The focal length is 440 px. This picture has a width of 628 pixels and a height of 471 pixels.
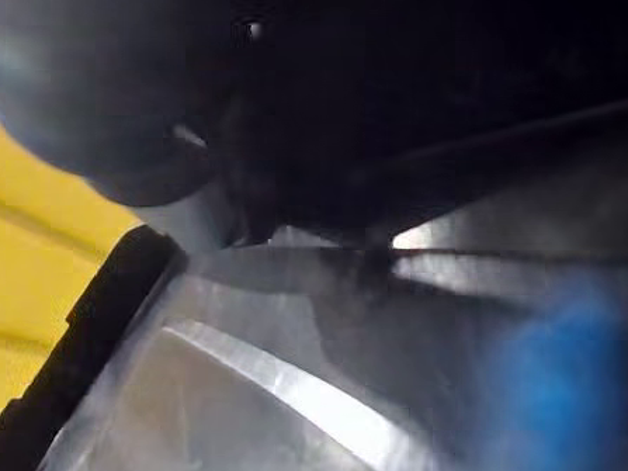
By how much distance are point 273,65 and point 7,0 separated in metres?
0.040

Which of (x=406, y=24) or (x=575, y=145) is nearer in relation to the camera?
(x=406, y=24)

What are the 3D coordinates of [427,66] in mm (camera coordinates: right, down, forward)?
(24, -35, 91)

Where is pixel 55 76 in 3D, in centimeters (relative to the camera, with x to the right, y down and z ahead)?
(-3.5, -2.1, 6.3)

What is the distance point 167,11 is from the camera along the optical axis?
2.88 inches

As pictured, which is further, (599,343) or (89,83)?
(599,343)

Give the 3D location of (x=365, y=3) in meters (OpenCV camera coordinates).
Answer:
(0.008, -0.034, 0.065)

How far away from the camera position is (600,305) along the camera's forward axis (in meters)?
0.077

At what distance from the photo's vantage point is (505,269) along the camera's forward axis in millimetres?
99

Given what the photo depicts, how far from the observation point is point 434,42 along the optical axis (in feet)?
0.279

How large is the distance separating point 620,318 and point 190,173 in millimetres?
79

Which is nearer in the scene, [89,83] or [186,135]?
[89,83]

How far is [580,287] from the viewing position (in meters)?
0.079

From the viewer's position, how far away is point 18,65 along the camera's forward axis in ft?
0.238

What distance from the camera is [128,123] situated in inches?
2.63

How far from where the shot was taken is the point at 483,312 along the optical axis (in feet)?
0.329

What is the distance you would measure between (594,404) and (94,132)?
0.099 m

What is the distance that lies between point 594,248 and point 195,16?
78mm

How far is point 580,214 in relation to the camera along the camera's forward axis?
80 mm

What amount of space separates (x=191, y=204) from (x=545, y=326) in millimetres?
76

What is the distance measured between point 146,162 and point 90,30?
2.2cm
